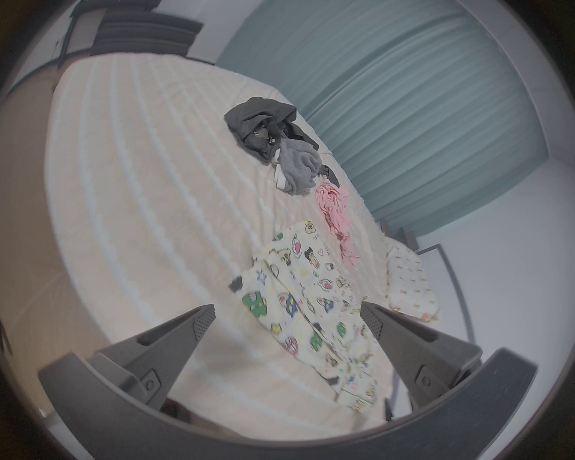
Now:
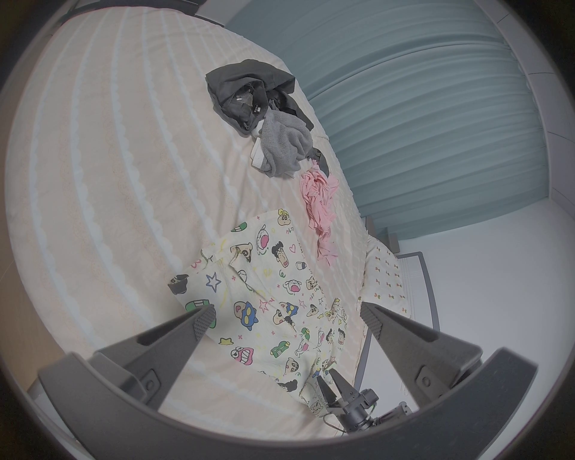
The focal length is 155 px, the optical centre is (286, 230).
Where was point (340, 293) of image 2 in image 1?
[367, 291]
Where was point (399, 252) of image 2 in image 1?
[418, 248]
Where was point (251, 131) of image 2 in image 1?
[270, 159]
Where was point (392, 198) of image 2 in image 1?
[402, 198]
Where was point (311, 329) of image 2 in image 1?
[346, 323]
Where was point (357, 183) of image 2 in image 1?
[366, 190]
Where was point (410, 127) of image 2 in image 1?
[404, 127]
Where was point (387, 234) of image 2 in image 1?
[403, 233]
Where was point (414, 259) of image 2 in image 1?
[434, 252]
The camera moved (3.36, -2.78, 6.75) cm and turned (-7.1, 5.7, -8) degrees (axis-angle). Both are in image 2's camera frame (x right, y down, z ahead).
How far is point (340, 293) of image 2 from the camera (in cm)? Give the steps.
Match in image 1: (367, 291)
Lens distortion: too large to triangulate
Estimated depth ≈ 58.5 cm
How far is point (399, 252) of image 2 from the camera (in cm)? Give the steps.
Match in image 1: (418, 248)
Lens distortion: too large to triangulate
Estimated depth ≈ 130.0 cm
